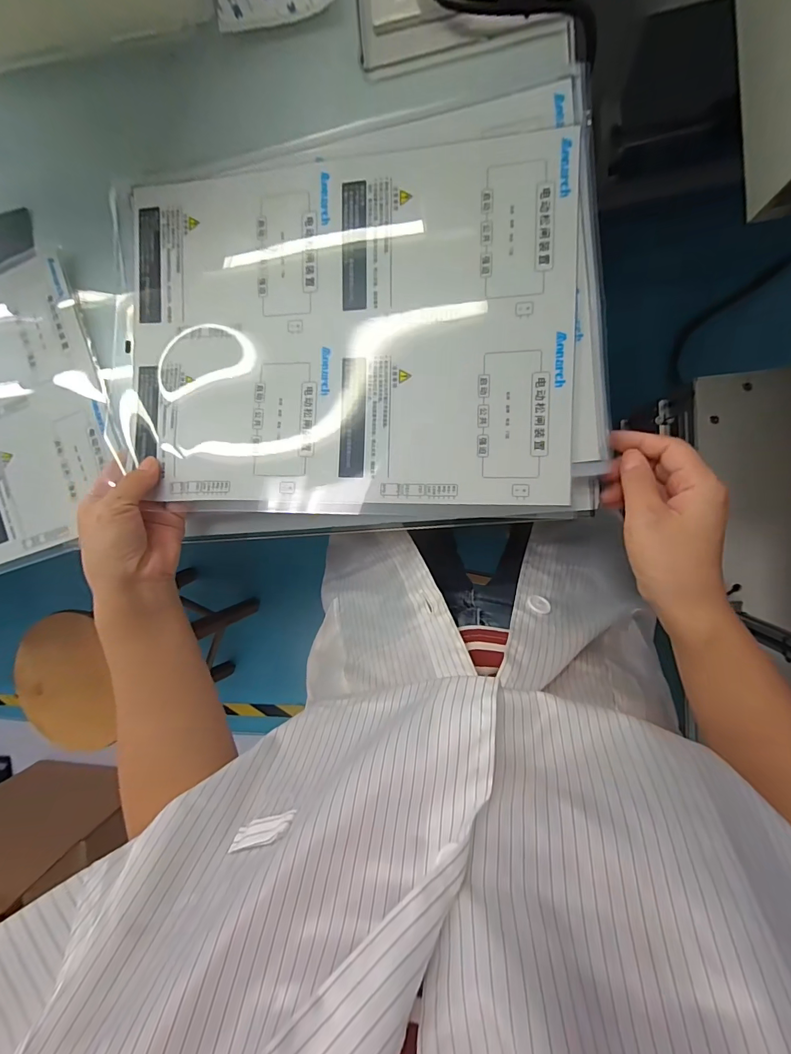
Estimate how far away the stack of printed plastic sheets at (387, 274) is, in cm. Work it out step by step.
Edges: (116, 303), (601, 300)
True size ≈ 38.7 cm
Size in pixels = √((601 - 116)² + (303 - 300)²) = 485 px
Focal length ≈ 410 px
Depth = focal length · true size / size in pixels = 410 · 38.7 / 485 = 32.7 cm
